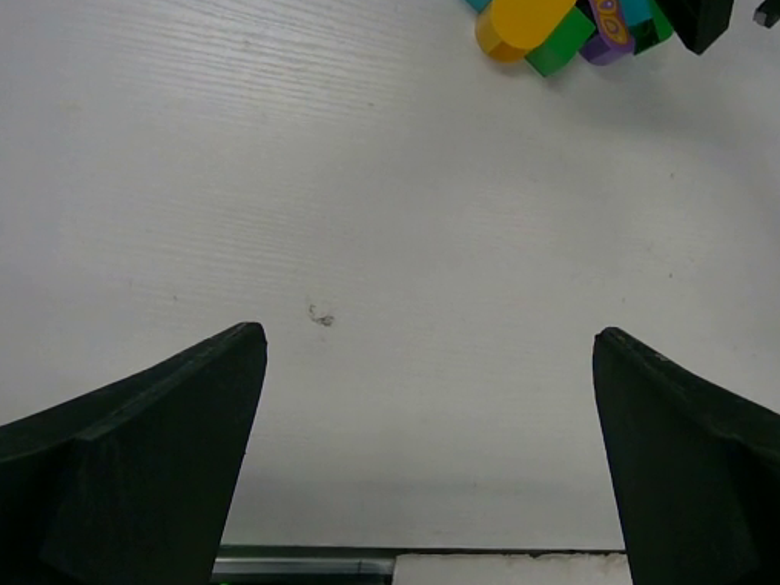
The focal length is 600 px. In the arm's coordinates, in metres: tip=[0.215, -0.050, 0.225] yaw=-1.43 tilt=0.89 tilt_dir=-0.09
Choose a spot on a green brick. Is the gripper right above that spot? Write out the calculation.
Green brick: pixel (570, 36)
Spot straight below the gripper: (340, 289)
Gap right in the picture: about 0.129 m
Gap up in the picture: about 0.148 m
Picture right, in the arm's axes = (cos(yaw), sin(yaw)) = (cos(-1.43), sin(-1.43)) = (0.140, -0.990)
Picture up, in the arm's axes = (-sin(yaw), cos(yaw)) = (0.990, 0.140)
Move = gap right * picture right + gap up * picture up = 0.129 * (0.140, -0.990) + 0.148 * (0.990, 0.140) = (0.165, -0.107) m
Goal = tip + move = (0.215, -0.050) + (0.165, -0.107) = (0.380, -0.157) m
Length of the move = sqrt(0.165^2 + (-0.107)^2) = 0.197 m
Lined up (within 0.02 m)? 0.197 >= 0.02, so no
